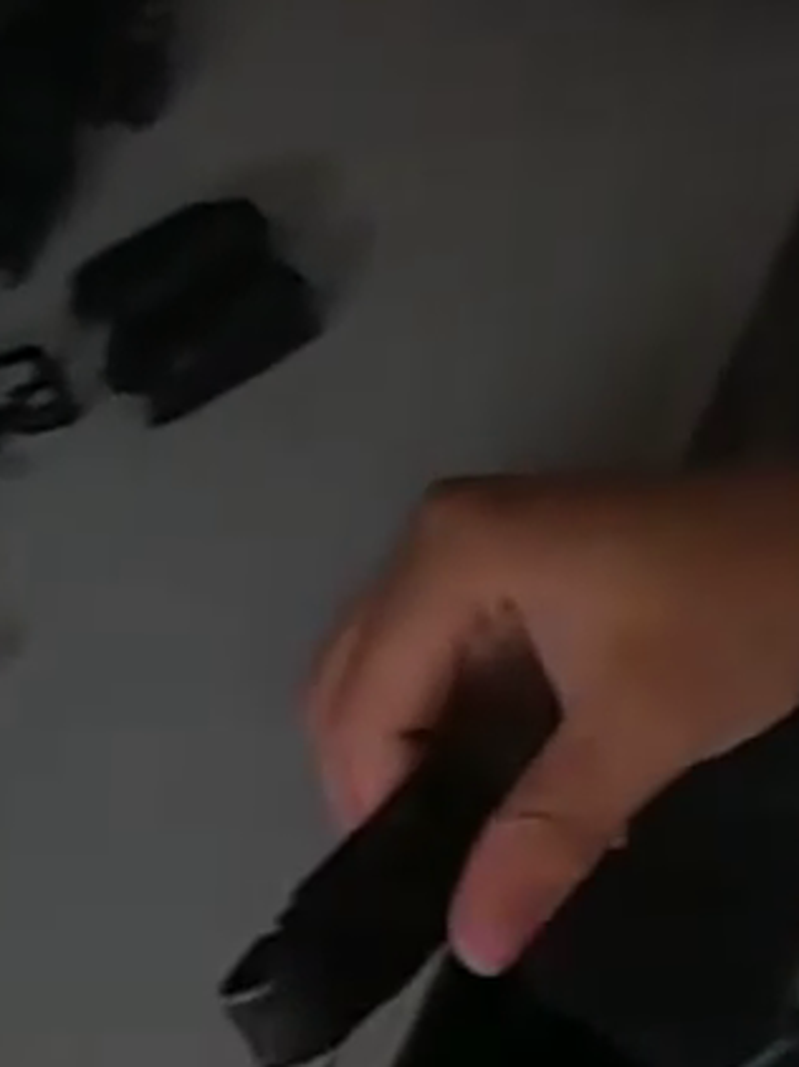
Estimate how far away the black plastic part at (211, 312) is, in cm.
43.2
